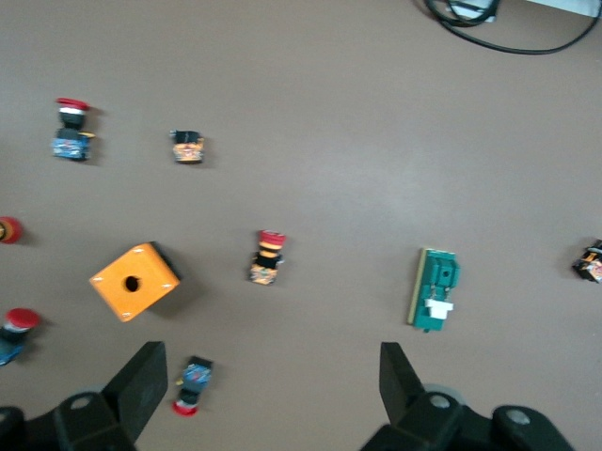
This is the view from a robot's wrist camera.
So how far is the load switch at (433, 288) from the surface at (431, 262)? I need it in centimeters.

3.8

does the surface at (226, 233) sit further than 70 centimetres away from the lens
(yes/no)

No

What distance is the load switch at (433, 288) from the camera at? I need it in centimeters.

53.1

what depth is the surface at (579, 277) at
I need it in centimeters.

58.4

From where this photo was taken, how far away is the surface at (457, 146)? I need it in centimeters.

55.1

